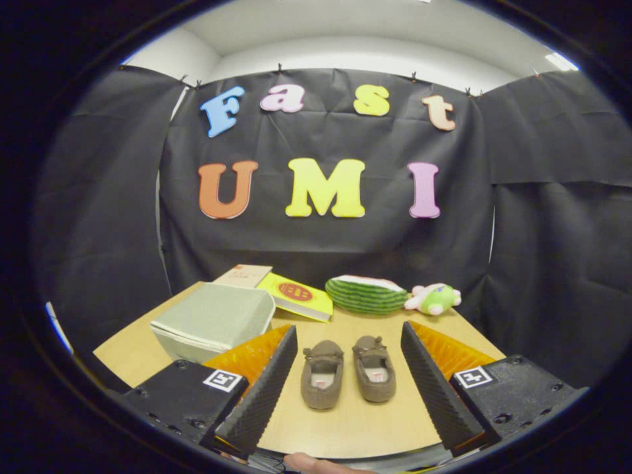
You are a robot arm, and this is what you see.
Which is nearer to us in this shot, point (291, 308) or the tan book seen at (243, 274)?
point (291, 308)
distance camera the small green-pink plush toy seen at (435, 298)
[mm]
620
What depth would a depth sensor at the camera report for the green striped watermelon cushion seen at (365, 294)? [mm]
689
what is distance between the yellow book seen at (297, 296) and point (461, 278)
[mm]
855
how far away is the small green-pink plush toy seen at (435, 298) from the tan book seen at (243, 274)
[mm]
720
What's the camera depth reading for the yellow book seen at (297, 296)? [mm]
725
What depth would a depth sensor at the camera report for point (455, 236)? [mm]
928
